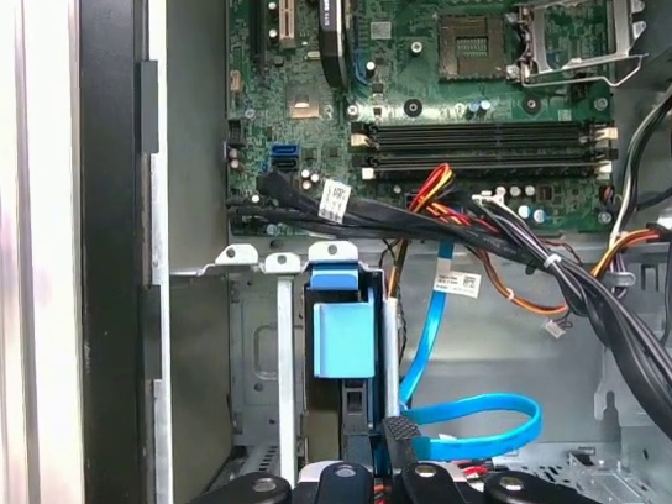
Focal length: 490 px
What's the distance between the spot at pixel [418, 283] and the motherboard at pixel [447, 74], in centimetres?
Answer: 13.5cm
